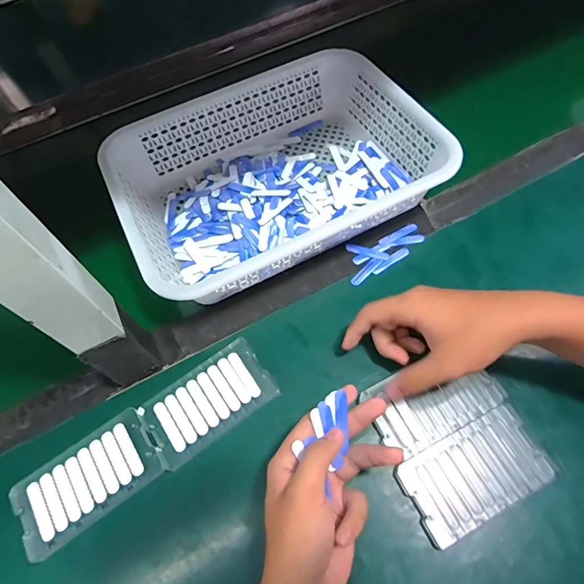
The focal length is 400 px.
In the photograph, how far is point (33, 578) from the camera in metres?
0.343

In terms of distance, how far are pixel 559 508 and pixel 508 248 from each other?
0.259 metres

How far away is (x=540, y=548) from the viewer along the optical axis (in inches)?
13.03

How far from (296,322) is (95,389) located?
21.7 cm

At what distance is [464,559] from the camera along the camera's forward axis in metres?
0.327

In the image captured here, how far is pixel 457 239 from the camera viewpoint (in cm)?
46.6

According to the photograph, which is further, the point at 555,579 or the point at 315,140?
the point at 315,140

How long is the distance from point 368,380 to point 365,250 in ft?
0.505

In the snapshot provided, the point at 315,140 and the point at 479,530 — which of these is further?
the point at 315,140

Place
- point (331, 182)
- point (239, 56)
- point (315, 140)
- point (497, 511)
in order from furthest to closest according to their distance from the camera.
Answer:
point (239, 56) > point (315, 140) > point (331, 182) > point (497, 511)

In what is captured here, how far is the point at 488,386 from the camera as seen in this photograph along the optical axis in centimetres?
38.2

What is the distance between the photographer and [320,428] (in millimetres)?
328

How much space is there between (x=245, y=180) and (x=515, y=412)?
39.5 centimetres

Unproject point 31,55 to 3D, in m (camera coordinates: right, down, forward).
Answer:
(-0.658, -0.599, 1.010)

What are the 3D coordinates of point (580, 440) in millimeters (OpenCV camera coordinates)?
(257, 132, 362)

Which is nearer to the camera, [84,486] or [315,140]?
[84,486]

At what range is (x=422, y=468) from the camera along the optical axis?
0.354 m

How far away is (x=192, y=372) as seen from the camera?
1.349 feet

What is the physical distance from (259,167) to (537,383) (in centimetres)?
40.6

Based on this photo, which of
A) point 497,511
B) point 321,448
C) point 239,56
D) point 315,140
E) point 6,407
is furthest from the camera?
point 239,56

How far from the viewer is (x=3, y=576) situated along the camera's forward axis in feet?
1.125

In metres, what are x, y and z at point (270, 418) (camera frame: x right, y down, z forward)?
(-0.021, 0.122, 0.393)

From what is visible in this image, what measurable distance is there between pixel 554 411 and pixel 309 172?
1.247ft
